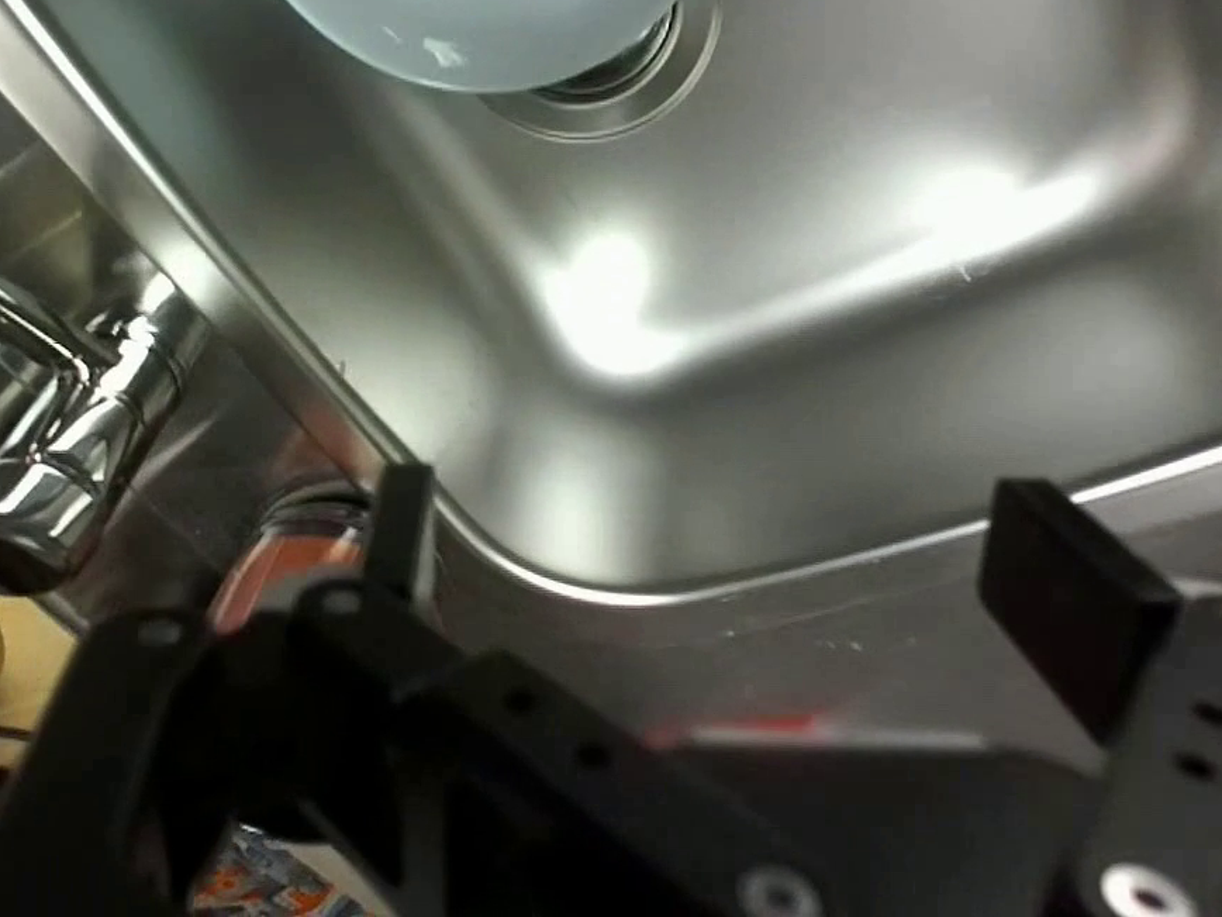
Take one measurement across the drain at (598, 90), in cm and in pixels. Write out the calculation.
True span ≈ 9.4 cm
Edges: (532, 132), (719, 14)
Span in pixels = √((719 − 532)² + (132 − 14)²) = 221 px
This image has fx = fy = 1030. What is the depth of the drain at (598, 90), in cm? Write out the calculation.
Distance from the camera = focal length × true span / span in pixels = 1030 × 9.4 / 221 = 43.8 cm
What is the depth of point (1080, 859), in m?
0.07
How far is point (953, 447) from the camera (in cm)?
44.2
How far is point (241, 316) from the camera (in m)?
0.38
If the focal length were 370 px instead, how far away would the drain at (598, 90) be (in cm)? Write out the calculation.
Distance from the camera = focal length × true span / span in pixels = 370 × 9.4 / 221 = 15.7 cm
